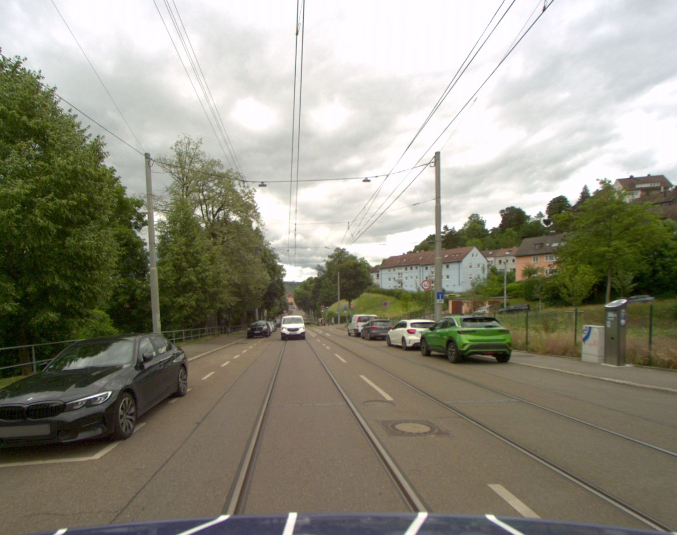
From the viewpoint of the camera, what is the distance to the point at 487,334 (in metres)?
12.0

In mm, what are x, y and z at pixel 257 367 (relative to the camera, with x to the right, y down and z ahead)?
(-2834, 3419, 12609)

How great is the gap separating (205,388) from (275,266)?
54444 millimetres

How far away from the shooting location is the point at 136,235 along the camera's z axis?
25.7m

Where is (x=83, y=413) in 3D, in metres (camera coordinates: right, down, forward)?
(-3.21, 1.80, 4.28)

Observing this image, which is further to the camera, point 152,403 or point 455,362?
point 455,362

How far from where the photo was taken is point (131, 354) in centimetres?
657

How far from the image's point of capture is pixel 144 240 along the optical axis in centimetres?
2211

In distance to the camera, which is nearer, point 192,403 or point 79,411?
point 79,411

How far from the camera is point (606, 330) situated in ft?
36.3

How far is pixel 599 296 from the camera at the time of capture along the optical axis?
61633 mm

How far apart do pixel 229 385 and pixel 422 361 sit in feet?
24.8

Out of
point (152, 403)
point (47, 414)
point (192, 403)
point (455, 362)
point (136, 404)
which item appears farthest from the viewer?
point (455, 362)

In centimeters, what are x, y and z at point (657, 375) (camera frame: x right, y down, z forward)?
(760, 267, 1002)

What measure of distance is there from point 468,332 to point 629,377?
12.4ft

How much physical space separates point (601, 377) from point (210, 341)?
23.8 metres

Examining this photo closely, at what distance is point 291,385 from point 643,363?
367 inches

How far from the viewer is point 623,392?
8.38 meters

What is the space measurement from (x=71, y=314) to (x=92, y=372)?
4049 mm

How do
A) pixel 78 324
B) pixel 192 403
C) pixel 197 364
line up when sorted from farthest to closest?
pixel 197 364, pixel 78 324, pixel 192 403

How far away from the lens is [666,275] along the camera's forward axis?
5811cm

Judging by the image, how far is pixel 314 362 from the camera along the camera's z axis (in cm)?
1381
